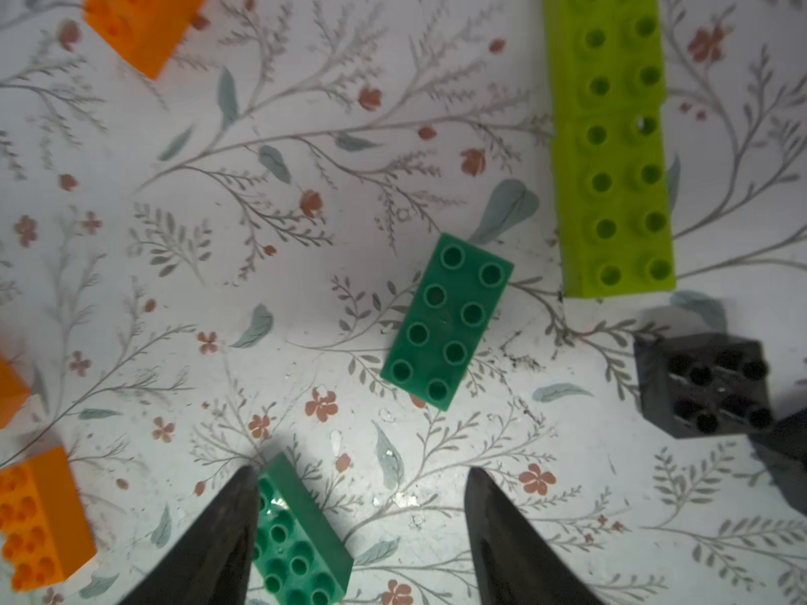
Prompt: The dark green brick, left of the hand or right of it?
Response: left

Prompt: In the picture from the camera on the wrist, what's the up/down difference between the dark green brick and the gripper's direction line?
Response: down: 79 mm

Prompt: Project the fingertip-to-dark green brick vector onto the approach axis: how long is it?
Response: 32 mm

